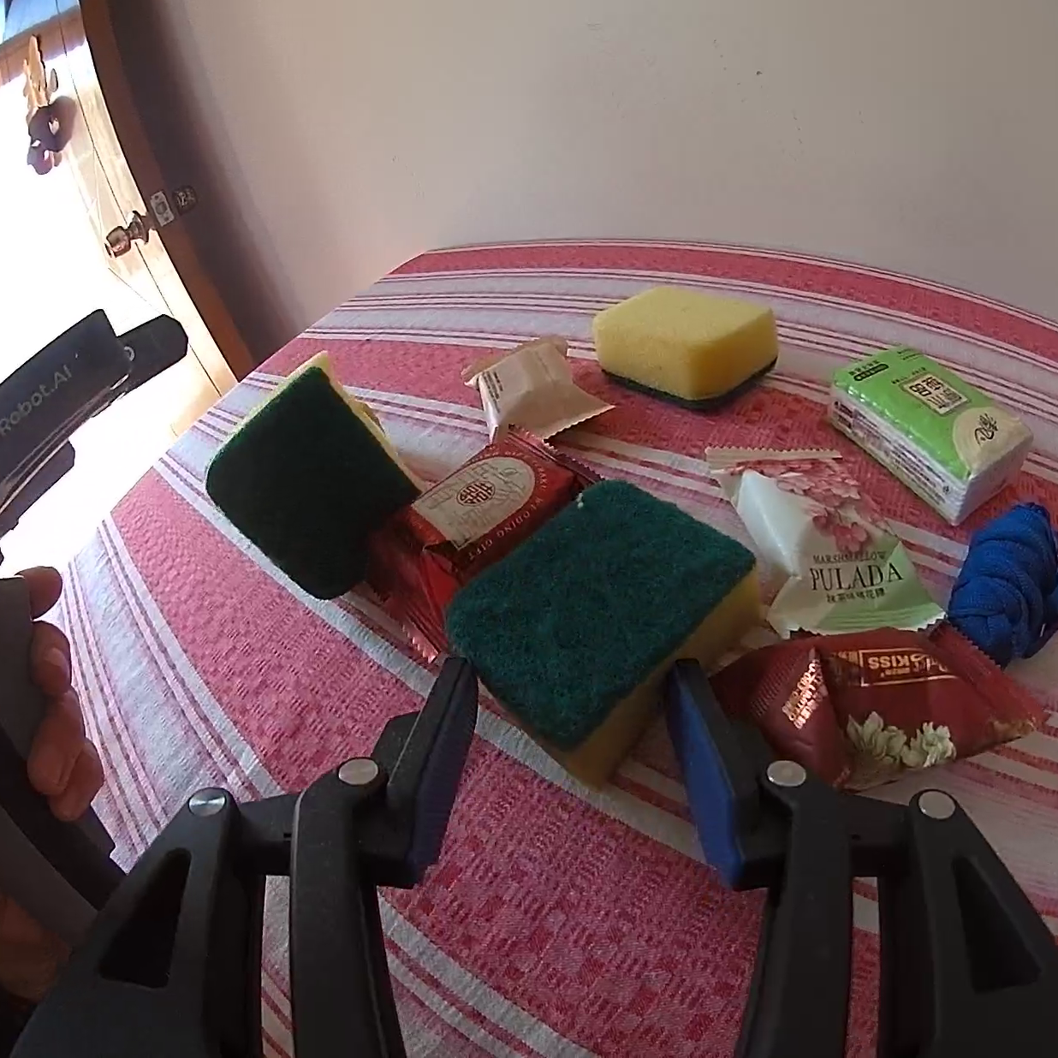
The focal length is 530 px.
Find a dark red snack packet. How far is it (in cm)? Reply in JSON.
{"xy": [478, 514], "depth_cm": 15.0}
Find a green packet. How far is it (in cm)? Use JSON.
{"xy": [954, 445], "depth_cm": 12.9}
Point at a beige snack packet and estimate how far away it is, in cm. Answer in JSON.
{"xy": [526, 387], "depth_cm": 20.5}
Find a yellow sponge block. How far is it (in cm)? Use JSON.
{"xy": [692, 348], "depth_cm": 18.1}
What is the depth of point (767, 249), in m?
0.32
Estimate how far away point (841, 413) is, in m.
0.17
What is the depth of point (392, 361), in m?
0.30
